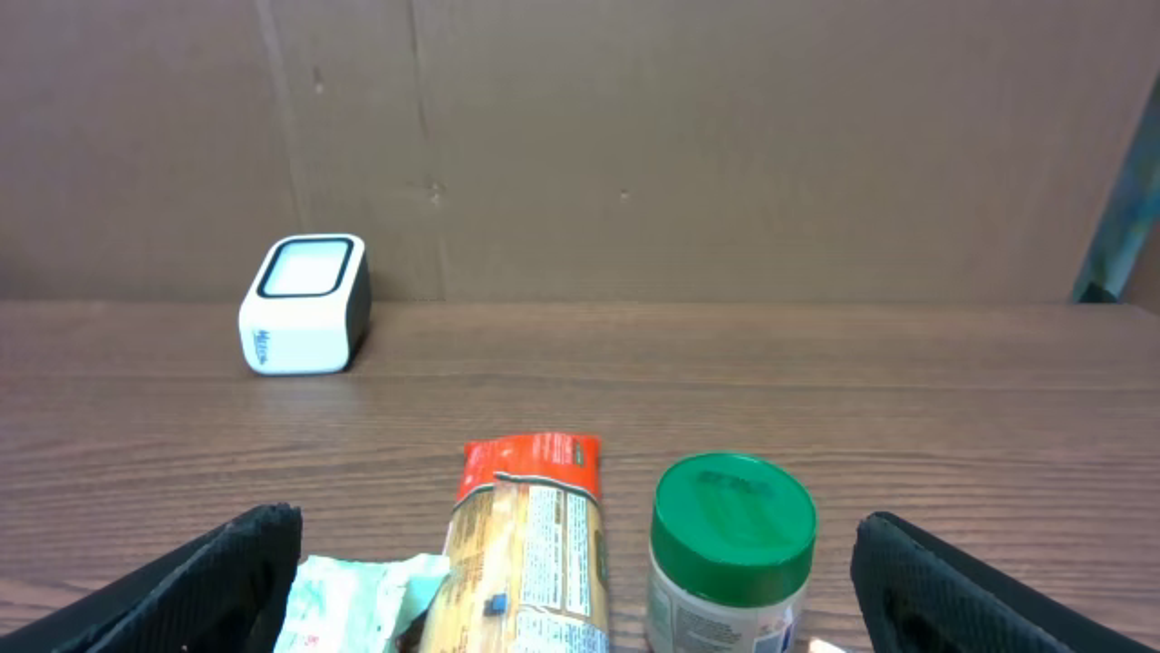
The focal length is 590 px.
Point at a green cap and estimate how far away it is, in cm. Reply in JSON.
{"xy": [734, 516], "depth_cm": 23.4}
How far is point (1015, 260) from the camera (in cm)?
58.9
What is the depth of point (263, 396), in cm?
47.8
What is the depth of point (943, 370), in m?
0.489
